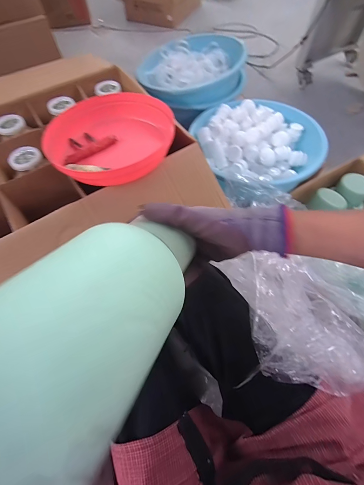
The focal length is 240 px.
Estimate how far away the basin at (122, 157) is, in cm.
46.3
